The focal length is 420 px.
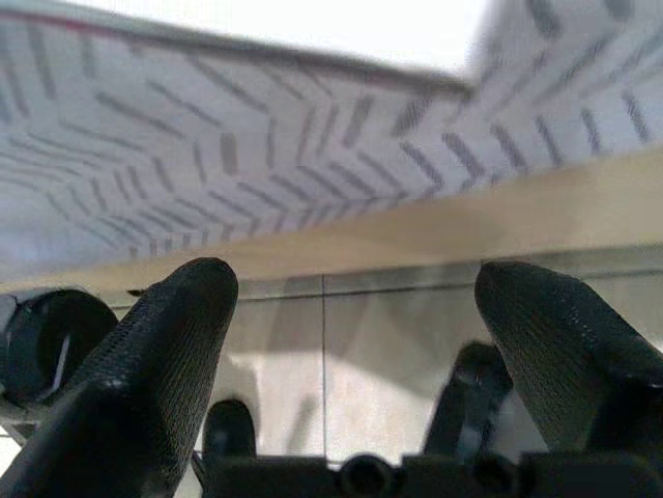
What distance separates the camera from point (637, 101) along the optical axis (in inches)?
5.36

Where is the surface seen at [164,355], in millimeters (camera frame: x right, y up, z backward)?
(-26, -17, -65)

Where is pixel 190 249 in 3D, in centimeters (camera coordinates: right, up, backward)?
(-9.0, -0.3, -26.7)

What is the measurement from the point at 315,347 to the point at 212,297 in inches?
20.88

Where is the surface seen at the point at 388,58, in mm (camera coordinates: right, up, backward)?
(16, 53, -119)

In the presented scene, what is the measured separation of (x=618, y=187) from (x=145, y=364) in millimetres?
207

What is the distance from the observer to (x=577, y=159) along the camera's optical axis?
16.6 cm

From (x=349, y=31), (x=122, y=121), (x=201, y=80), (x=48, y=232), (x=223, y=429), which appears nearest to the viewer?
(x=349, y=31)

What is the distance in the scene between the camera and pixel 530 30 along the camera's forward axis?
11.1 cm

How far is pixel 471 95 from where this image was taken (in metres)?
0.134

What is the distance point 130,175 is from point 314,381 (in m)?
0.462

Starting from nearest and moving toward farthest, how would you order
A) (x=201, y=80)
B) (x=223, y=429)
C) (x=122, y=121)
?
(x=201, y=80)
(x=122, y=121)
(x=223, y=429)

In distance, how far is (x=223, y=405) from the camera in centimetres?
60.4

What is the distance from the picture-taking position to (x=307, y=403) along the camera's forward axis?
584mm

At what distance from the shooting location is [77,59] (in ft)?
0.425

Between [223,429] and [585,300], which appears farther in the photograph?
[223,429]

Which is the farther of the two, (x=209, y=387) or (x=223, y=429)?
(x=223, y=429)

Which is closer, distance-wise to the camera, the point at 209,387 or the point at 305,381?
the point at 209,387

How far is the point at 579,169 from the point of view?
173 millimetres

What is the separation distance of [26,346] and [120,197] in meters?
0.143

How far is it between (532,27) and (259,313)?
577mm

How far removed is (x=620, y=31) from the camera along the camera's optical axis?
111 mm

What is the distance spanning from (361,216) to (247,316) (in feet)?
1.530
